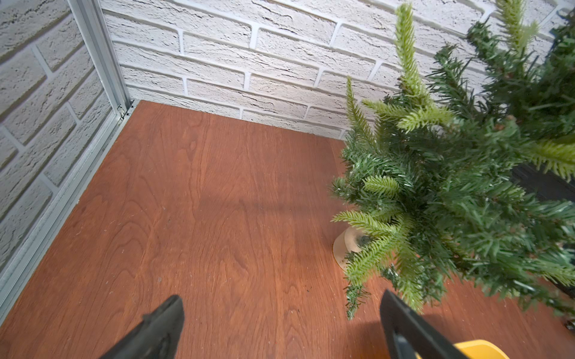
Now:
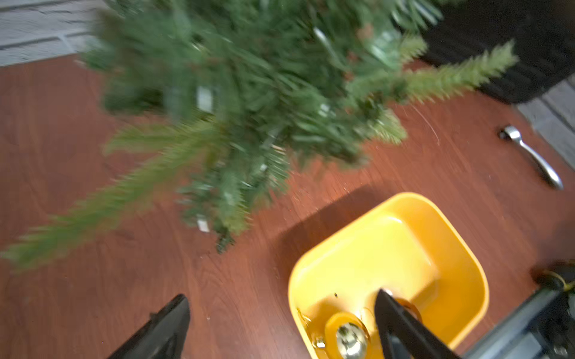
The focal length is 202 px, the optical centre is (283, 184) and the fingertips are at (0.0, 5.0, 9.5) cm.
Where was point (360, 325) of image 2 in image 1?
out of view
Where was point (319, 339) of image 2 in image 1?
out of view
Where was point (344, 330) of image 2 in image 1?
out of view
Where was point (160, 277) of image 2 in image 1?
[256, 313]
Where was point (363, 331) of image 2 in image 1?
out of view
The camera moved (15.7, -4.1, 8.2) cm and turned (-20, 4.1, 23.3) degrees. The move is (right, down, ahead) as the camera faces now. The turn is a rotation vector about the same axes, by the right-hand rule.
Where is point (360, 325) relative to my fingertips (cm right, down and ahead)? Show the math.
In image 1: out of view, so can't triangulate
Depth by eye ≈ 24.7 cm
Right of the camera ≈ 9.5 cm
Down from the camera ≈ 16.1 cm
From the fingertips = (right, down, depth) − fingertips = (9.5, 16.1, 24.7) − (0.0, 5.0, 9.5) = (9.5, 11.1, 15.2) cm
If I closed now, would that point be between the fingertips? no
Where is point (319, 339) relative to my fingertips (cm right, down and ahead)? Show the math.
In image 1: out of view, so can't triangulate
Depth by eye ≈ 25.6 cm
Right of the camera ≈ 4.6 cm
Down from the camera ≈ 18.4 cm
From the fingertips = (right, down, depth) − fingertips = (4.6, 18.4, 25.6) − (0.0, 5.0, 9.5) = (4.6, 13.4, 16.1) cm
If I closed now, would that point be between the fingertips? no
